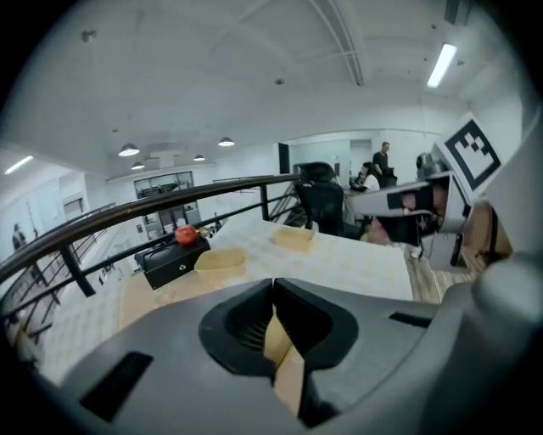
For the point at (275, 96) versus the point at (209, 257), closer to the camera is the point at (209, 257).
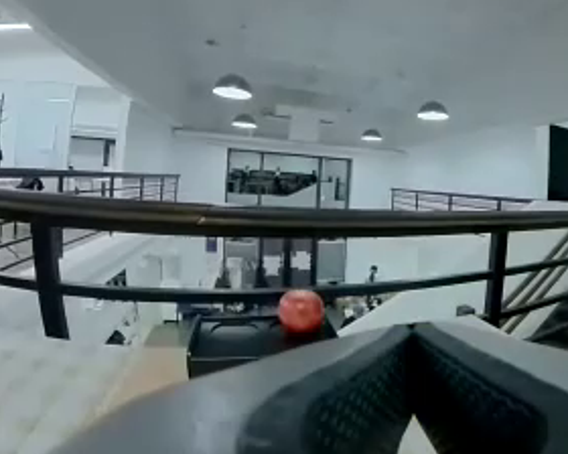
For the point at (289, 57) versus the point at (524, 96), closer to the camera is the point at (524, 96).
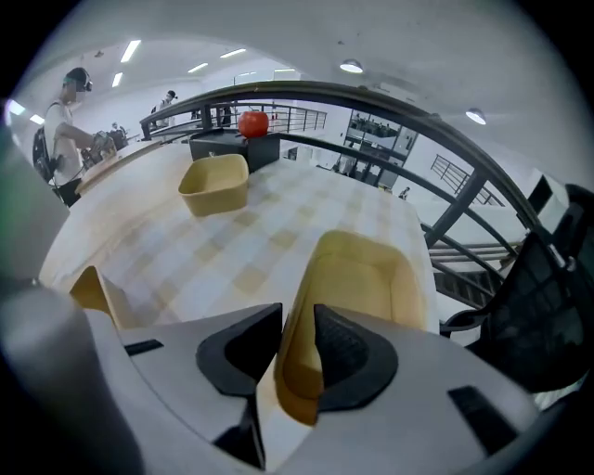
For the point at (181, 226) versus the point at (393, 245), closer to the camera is the point at (181, 226).
